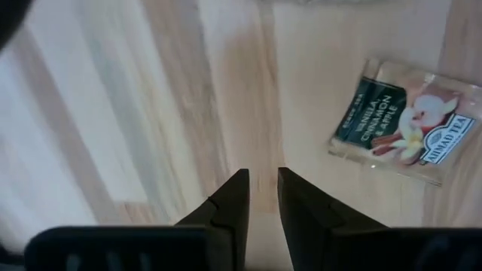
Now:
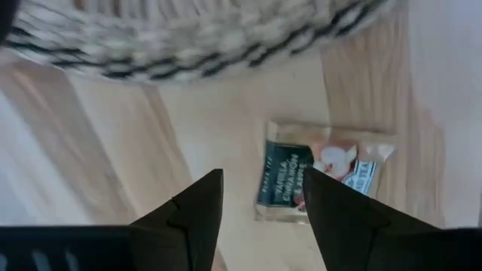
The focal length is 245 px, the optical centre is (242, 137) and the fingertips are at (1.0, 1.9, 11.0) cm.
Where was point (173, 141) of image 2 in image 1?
[273, 63]
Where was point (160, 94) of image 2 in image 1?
[274, 15]
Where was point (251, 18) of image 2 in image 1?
out of view
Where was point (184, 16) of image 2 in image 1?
out of view
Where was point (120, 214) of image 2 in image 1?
[207, 124]
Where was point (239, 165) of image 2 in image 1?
[328, 96]
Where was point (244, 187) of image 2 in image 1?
[327, 118]
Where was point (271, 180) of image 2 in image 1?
[355, 116]
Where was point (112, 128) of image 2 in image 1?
[221, 41]
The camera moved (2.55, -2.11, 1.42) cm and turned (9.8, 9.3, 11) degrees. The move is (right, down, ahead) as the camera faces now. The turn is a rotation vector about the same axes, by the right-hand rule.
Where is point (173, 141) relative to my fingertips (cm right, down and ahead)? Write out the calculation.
Same point in image 1: (273, 63)
Lens distortion: small
Without the rotation = (273, 63) rotated by (-9.8, -9.3, -11) degrees = (223, 106)
Parallax in x = 223 - 173 = 50 px
Pixels from centre = 223 - 242 = -19 px
Depth = (focal length * move right - pixels from centre * move ahead) / parallax = (245 * 2.55 - (-19) * 1.42) / 50 = (624.75 - (-26.98)) / 50 = 651.73 / 50 = 13.0 cm
Right of the camera = (x - centre x) * depth / focal length = (173 - 242) * 13.0 / 245 = -3.7 cm
Down from the camera = (y - centre y) * depth / focal length = (141 - 137) * 13.0 / 245 = 0.2 cm
Offset = (right, down, depth) - fingertips = (-3.7, 0.2, 13.0) - (1.0, 1.9, 11.0) = (-4.7, -1.7, 2.0) cm
Between the fingers? no
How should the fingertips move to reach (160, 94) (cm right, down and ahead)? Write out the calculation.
Same point in image 1: (274, 15)
Lens distortion: small
Without the rotation = (274, 15) rotated by (-9.8, -9.3, -11) degrees = (215, 64)
Parallax in x = 215 - 160 = 55 px
Pixels from centre = 215 - 242 = -27 px
Depth = (focal length * move right - pixels from centre * move ahead) / parallax = (245 * 2.55 - (-27) * 1.42) / 55 = (624.75 - (-38.34)) / 55 = 663.09 / 55 = 12.1 cm
Right of the camera = (x - centre x) * depth / focal length = (160 - 242) * 12.1 / 245 = -4.0 cm
Down from the camera = (y - centre y) * depth / focal length = (94 - 137) * 12.1 / 245 = -2.1 cm
Offset = (right, down, depth) - fingertips = (-4.0, -2.1, 12.1) - (1.0, 1.9, 11.0) = (-5.0, -4.0, 1.1) cm
Between the fingers? no
